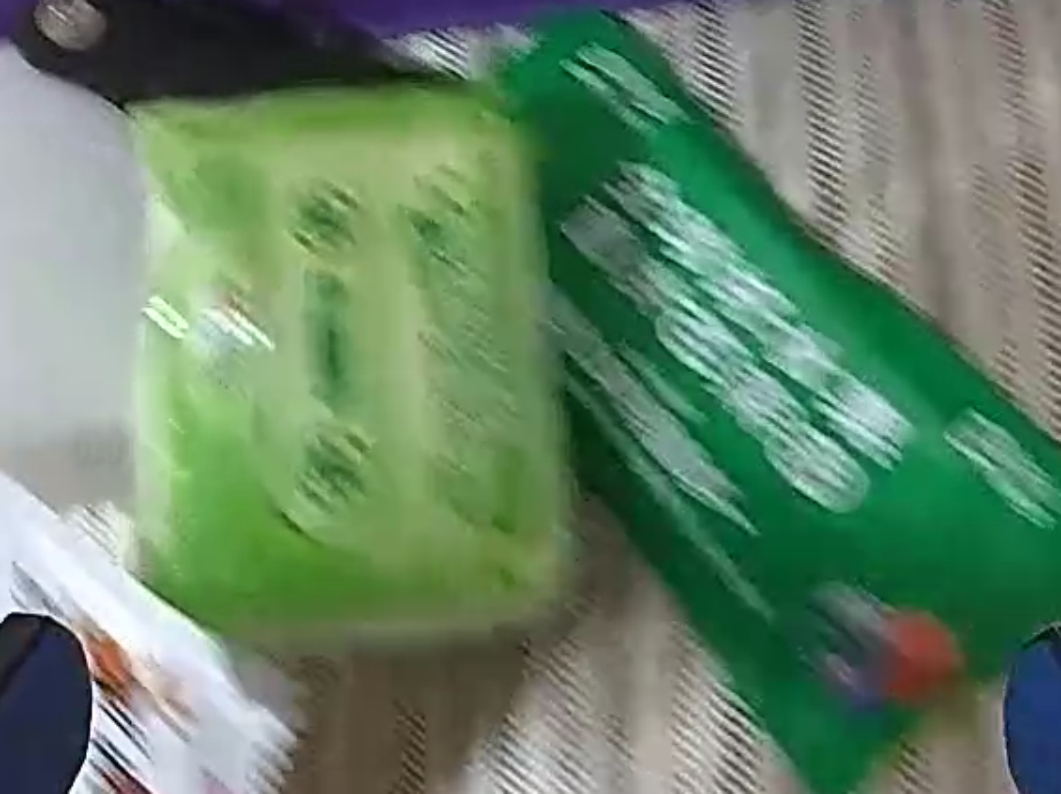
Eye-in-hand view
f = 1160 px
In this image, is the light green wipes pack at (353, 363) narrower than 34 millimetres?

no

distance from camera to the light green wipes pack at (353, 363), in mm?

Approximately 141 millimetres.

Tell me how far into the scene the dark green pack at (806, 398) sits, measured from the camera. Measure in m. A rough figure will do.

0.16 metres.

